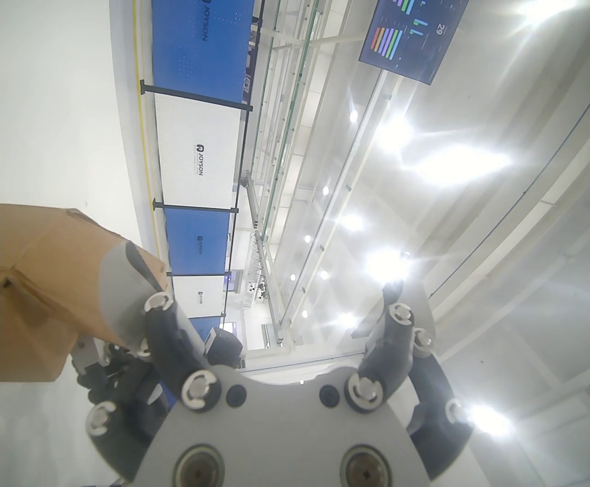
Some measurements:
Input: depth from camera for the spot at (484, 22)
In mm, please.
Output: 2901mm
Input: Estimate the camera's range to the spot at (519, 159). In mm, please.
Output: 3285mm
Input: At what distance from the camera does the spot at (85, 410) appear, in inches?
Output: 11.7in
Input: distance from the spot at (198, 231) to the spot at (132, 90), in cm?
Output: 197.9cm
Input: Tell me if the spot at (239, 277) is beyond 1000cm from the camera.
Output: Nope
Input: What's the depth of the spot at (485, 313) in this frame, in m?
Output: 4.443m
